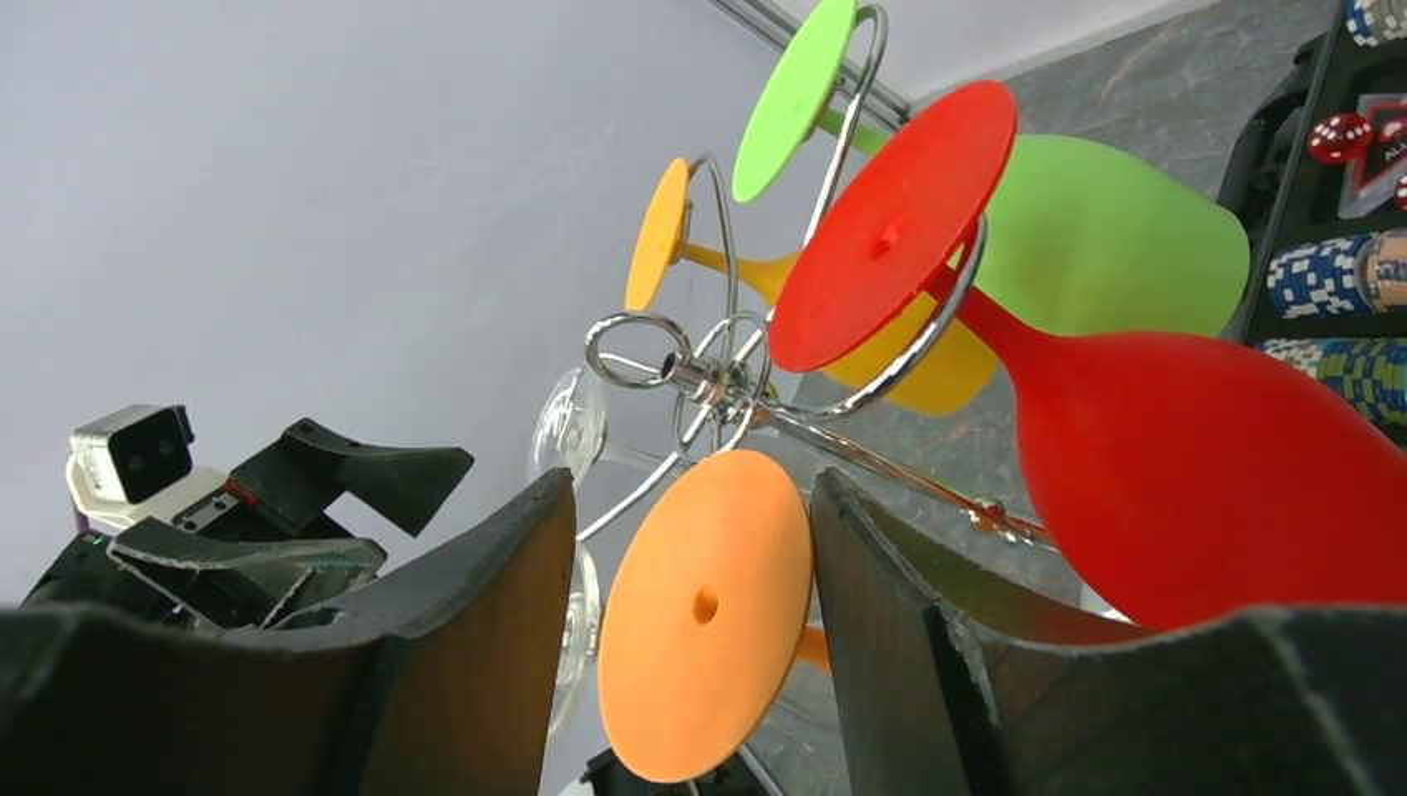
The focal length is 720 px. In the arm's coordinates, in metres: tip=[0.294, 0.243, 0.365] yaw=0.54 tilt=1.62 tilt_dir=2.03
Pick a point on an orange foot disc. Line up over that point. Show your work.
Orange foot disc: at (710, 592)
Going straight down, the gripper lands at: (757, 507)
Gap right in the image: about -0.013 m
Gap up in the image: about -0.016 m
Image right, in the arm's axes = (cos(yaw), sin(yaw)) = (cos(0.54), sin(0.54)) = (0.858, 0.514)
Image up, in the arm's axes = (-sin(yaw), cos(yaw)) = (-0.514, 0.858)
Move = gap right * image right + gap up * image up = -0.013 * (0.858, 0.514) + (-0.016) * (-0.514, 0.858) = (-0.003, -0.020) m
Target = tip + move = (0.294, 0.243) + (-0.003, -0.020) = (0.291, 0.223) m
Length of the move = sqrt((-0.003)^2 + (-0.020)^2) = 0.02022 m
Lined up already (within 0.02 m)? 0.02022 >= 0.02, so no
